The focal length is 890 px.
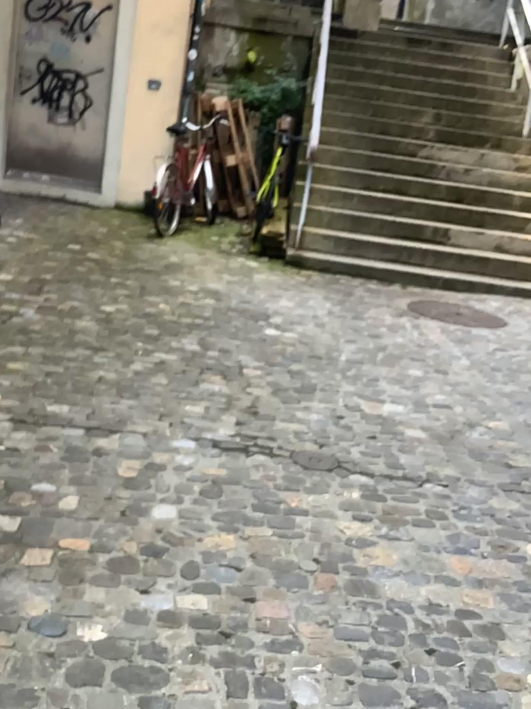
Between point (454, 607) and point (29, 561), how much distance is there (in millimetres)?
1278

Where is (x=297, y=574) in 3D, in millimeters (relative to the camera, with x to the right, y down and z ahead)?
(100, 680, 2781)

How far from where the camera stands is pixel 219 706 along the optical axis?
2.18m

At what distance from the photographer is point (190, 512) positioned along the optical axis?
305cm

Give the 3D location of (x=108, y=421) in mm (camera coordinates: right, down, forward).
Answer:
(-647, 274, 3630)

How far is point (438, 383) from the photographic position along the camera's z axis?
183 inches

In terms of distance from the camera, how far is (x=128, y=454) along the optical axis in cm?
338

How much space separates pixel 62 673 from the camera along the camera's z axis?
2.21 m

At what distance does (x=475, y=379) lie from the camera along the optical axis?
4.80 meters

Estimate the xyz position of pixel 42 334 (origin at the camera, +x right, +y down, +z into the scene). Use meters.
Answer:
(-1.14, -0.10, 4.48)

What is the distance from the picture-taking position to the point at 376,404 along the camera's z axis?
423cm

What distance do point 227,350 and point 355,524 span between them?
1746 millimetres

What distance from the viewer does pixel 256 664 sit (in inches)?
92.5

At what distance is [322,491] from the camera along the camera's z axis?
3319 mm
